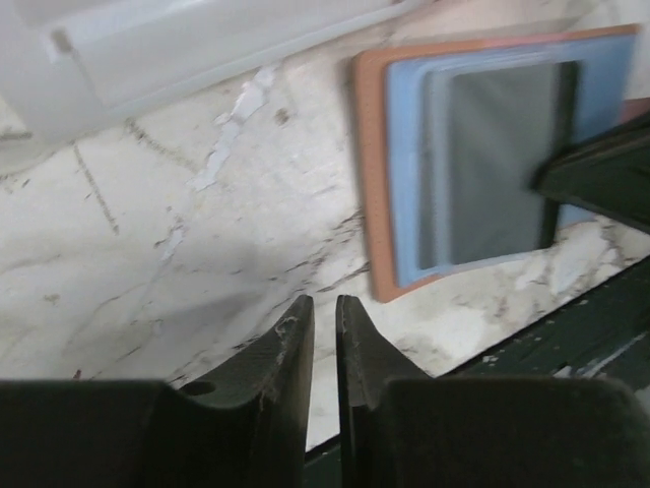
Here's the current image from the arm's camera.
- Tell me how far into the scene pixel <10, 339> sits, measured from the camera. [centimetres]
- That's 13.5 cm.
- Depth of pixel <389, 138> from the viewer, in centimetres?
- 16.4 cm, roughly.
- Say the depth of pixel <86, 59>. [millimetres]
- It's about 90 mm away.
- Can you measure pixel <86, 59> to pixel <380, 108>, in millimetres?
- The distance is about 98 mm.
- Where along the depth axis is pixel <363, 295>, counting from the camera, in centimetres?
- Depth: 19.4 cm.
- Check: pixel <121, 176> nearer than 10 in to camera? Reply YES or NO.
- YES
